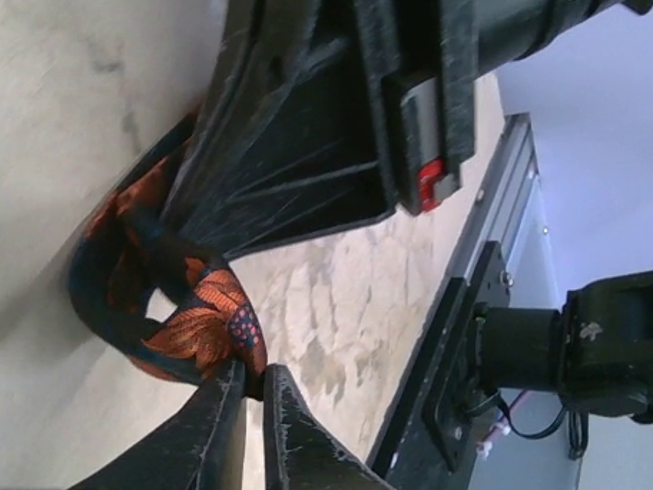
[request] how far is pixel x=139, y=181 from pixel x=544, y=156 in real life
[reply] 57.8 cm
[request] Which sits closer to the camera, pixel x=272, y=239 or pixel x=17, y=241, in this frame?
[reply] Pixel x=17, y=241
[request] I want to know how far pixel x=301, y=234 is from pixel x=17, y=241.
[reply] 8.8 cm
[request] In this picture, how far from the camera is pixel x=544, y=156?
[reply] 69.2 cm
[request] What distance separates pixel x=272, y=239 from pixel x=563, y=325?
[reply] 31.4 cm
